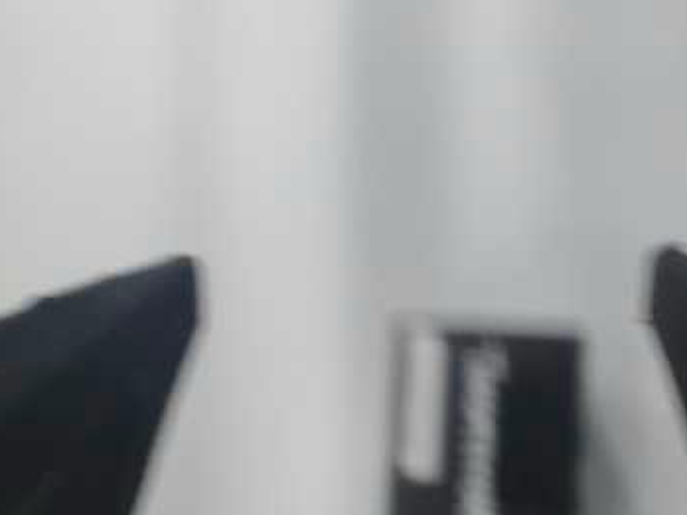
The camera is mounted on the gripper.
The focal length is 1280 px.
Input: please estimate depth for the point at x=389, y=235
Report lengths in inches. Just the number.
Output: 14.9
Input: I want the one farther from the camera, the point at x=403, y=369 or the point at x=468, y=148.
Output: point at x=468, y=148
Input: please estimate depth for the point at x=545, y=14
Report lengths in inches. Just the number.
Output: 15.4
Input: camera to the point at x=510, y=66 distance pls
Report lengths in inches. Just the number.
Output: 15.3
Input: Quick one: depth of the point at x=95, y=16, in inches? Just the number.
Output: 16.3
Input: Please tell me the depth of the point at x=30, y=249 as seen from the camera. Report lengths in inches. Just the number.
Output: 15.6
